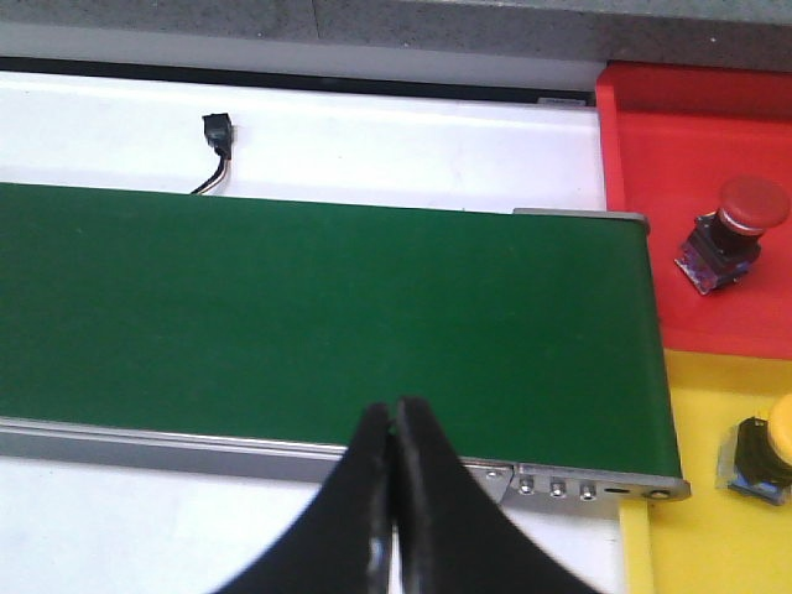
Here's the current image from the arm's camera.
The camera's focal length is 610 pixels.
the yellow tray located at (693, 521) vertical misalignment, end effector frame:
Down: 16.6 cm.
the yellow button located at (766, 454) distance (gripper tips):
26.6 cm.
the red tray located at (644, 162) separation from fingertips:
42.0 cm.
